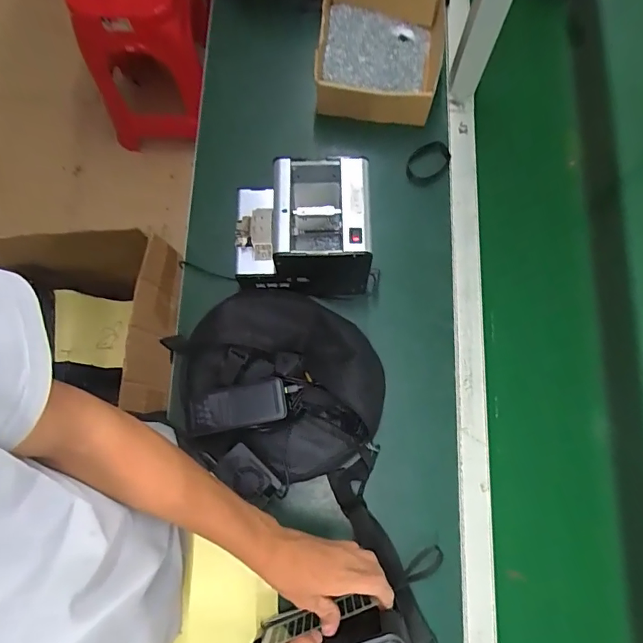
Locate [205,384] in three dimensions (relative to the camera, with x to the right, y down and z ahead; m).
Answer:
(-0.154, 0.086, 0.621)

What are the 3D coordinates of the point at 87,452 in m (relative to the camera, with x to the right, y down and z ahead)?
(-0.188, 0.106, 0.376)

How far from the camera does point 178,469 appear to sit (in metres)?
0.426

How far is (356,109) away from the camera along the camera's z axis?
72.4 centimetres

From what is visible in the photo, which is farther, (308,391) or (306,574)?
(308,391)

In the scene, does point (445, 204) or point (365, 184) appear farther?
point (445, 204)

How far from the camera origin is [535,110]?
91.0 centimetres

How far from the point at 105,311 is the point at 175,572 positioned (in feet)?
2.288

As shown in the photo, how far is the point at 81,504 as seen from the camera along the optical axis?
33.3cm

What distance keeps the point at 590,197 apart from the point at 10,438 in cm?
101.7

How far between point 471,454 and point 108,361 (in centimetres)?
77.3

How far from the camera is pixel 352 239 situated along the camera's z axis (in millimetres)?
536

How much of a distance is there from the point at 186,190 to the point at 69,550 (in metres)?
1.423

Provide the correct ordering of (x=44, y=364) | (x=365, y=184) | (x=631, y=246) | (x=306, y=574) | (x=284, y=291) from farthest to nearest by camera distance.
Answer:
(x=631, y=246) → (x=284, y=291) → (x=365, y=184) → (x=306, y=574) → (x=44, y=364)

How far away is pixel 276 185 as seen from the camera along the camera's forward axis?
0.572m

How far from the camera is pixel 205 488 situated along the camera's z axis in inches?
17.25

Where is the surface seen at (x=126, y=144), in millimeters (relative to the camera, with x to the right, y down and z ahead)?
(-680, -612, 1674)

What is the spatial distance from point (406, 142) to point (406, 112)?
4.7 cm

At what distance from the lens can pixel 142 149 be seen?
1.649 m

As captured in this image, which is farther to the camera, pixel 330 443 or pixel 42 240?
pixel 42 240

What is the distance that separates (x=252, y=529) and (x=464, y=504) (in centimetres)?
29.3

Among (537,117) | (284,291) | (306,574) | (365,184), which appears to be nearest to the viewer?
(306,574)

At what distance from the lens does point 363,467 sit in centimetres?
61.4
